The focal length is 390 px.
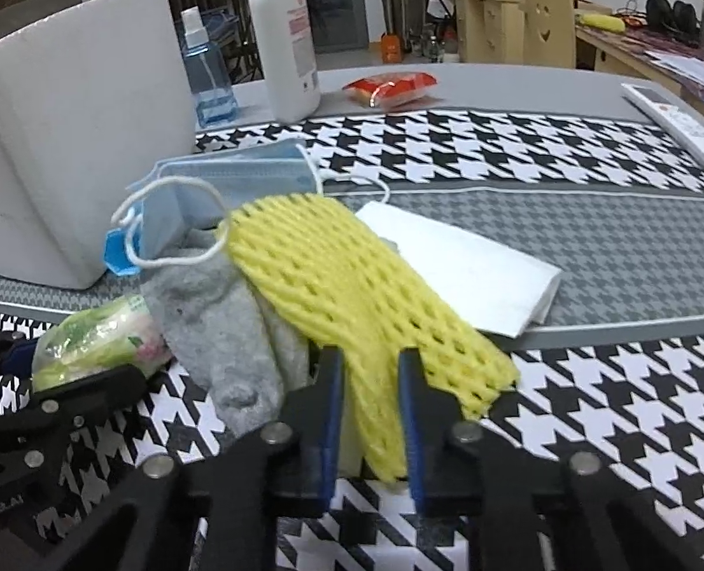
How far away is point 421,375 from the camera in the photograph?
4.18 inches

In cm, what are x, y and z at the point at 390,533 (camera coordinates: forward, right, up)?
(10.3, 1.1, -7.8)

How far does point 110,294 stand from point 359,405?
168mm

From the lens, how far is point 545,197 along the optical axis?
0.672ft

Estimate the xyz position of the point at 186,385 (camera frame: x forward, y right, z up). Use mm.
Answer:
(151, -70, -43)

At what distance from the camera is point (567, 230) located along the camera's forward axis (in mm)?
184

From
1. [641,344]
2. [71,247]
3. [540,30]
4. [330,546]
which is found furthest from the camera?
[540,30]

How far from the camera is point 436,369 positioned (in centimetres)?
12.8

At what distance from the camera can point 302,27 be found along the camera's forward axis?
0.28 metres

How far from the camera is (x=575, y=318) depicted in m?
0.15

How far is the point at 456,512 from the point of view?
68 millimetres

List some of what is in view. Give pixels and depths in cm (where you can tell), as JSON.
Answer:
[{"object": "blue face mask", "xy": [236, 182], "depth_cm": 19.6}, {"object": "yellow foam net", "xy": [331, 271]}, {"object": "pump bottle", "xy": [284, 29], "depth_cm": 26.0}, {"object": "red snack packet", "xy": [389, 89], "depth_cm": 30.0}, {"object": "blue spray bottle", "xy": [207, 74], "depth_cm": 32.1}, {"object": "remote", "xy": [688, 131], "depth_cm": 22.1}]

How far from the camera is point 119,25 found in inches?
6.88

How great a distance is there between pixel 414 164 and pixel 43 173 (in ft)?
0.74

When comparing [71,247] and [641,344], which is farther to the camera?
[71,247]

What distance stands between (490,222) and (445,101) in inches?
7.15

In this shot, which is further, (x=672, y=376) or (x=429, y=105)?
(x=429, y=105)

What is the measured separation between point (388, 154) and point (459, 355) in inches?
6.86
